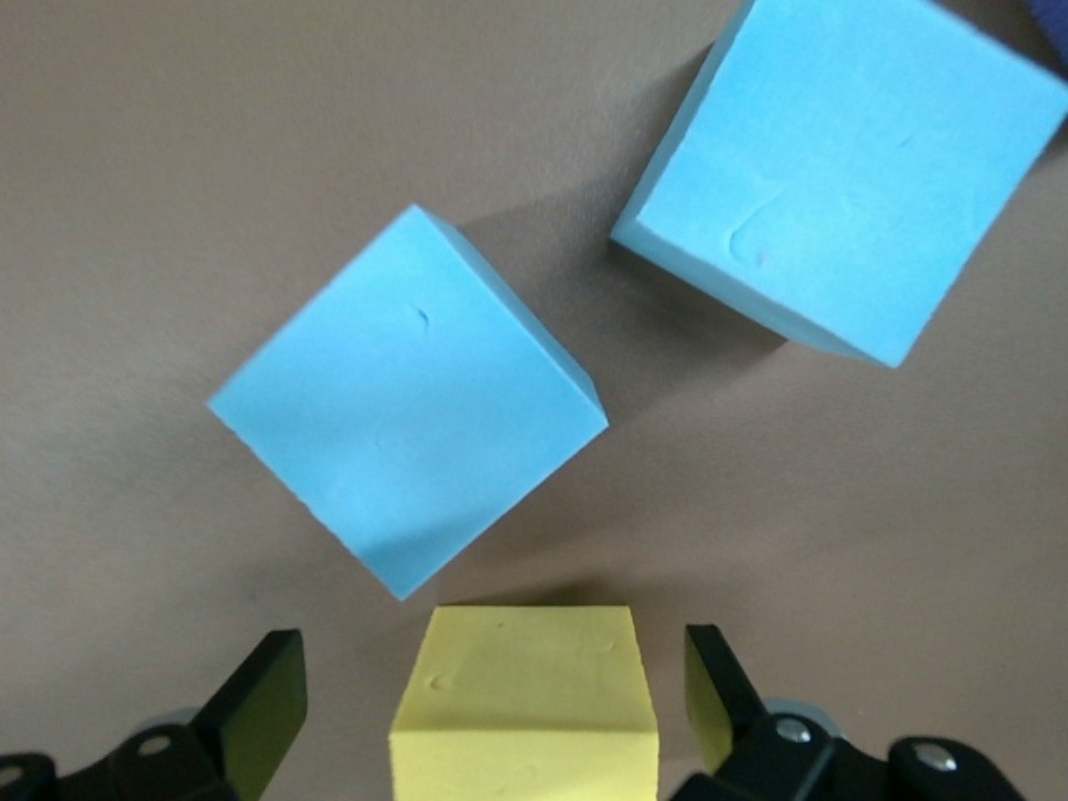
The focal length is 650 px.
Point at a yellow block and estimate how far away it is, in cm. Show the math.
Pixel: (524, 705)
Endpoints: (401, 704), (651, 704)
Apparent size = 651 - 401 = 250 px
Real size ≈ 6.3 cm
Depth = focal length × real size / apparent size = 650 × 6.3 / 250 = 16.4 cm
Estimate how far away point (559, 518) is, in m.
0.20
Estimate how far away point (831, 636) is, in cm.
20.3
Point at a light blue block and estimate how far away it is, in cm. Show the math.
Pixel: (413, 401)
Endpoints: (315, 299), (512, 505)
Apparent size = √((512 - 315)² + (505 - 299)²) = 285 px
Real size ≈ 5.9 cm
Depth = focal length × real size / apparent size = 650 × 5.9 / 285 = 13.5 cm
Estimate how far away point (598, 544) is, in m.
0.20
